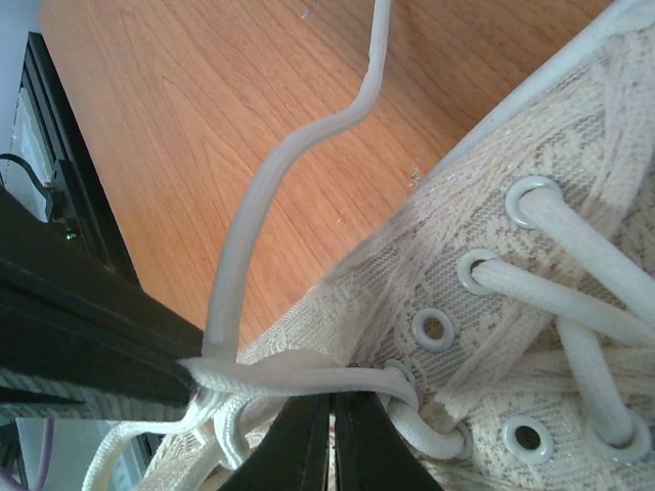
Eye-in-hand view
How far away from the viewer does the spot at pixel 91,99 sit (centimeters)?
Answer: 33.6 cm.
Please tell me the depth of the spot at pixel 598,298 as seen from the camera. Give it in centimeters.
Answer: 6.3 cm.
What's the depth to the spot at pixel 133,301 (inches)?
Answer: 2.5 in.
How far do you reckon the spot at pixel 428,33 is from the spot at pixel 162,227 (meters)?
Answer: 0.201 m.
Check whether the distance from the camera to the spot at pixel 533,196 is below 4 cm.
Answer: No.
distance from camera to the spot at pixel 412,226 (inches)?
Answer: 3.2 in.
